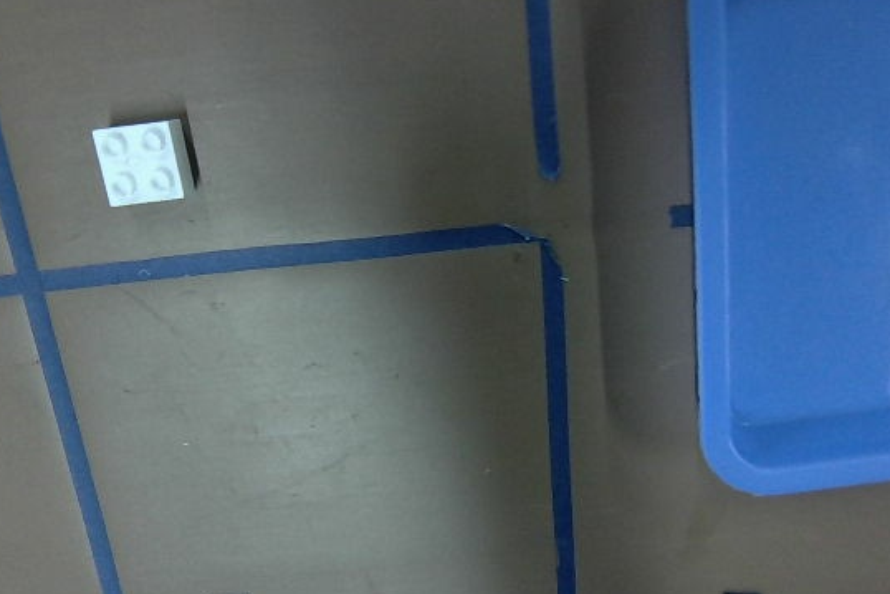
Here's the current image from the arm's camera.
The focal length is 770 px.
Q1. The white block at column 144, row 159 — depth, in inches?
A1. Approximately 12.6 in

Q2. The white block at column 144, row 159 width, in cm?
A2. Approximately 3.5 cm

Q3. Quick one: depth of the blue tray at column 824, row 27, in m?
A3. Approximately 0.330 m

